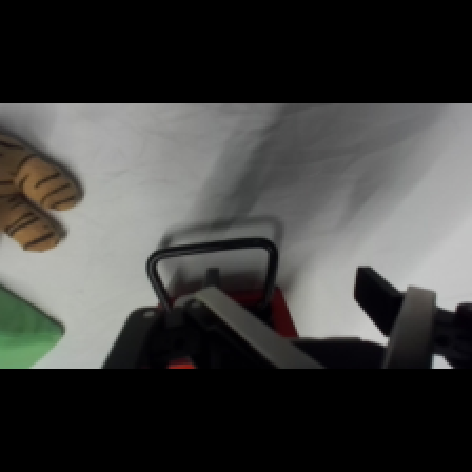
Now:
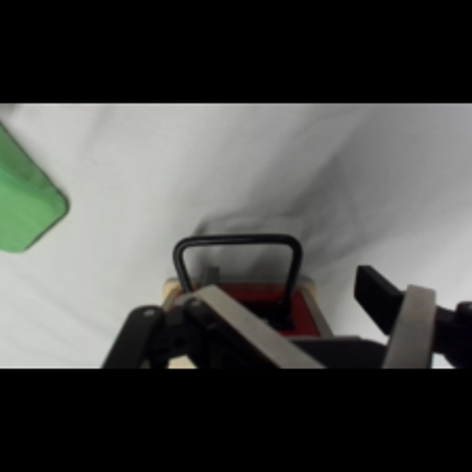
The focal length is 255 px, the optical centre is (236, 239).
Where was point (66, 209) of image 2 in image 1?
[63, 333]
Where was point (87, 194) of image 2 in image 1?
[81, 320]
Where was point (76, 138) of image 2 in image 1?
[60, 277]
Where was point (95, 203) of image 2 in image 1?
[90, 325]
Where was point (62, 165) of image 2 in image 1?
[51, 300]
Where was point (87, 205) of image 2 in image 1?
[83, 327]
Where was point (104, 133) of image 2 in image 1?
[87, 272]
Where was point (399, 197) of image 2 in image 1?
hidden
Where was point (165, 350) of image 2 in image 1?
on the gripper
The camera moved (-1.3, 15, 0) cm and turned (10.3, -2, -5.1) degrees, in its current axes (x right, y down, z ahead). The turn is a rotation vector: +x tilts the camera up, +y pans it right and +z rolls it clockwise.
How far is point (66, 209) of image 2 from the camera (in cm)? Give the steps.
Match in image 1: (63, 333)
Lens distortion: small
Without the rotation = (63, 333) rotated by (-10.3, 2, 5.1) degrees = (52, 369)
Shift in y = 369 − 209 = 160 px
Pixels from centre = 369 − 239 = 130 px
Depth = (focal length × move down − pixels from centre × move ahead) / shift = (255 × 15 − 130 × 0) / 160 = (3825 − 0) / 160 = 3825 / 160 = 23.9 cm
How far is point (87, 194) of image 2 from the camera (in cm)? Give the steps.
Match in image 1: (81, 320)
Lens distortion: small
Without the rotation = (81, 320) rotated by (-10.3, 2, 5.1) degrees = (73, 357)
Shift in y = 357 − 194 = 163 px
Pixels from centre = 357 − 239 = 118 px
Depth = (focal length × move down − pixels from centre × move ahead) / shift = (255 × 15 − 118 × 0) / 163 = (3825 − 0) / 163 = 3825 / 163 = 23.5 cm
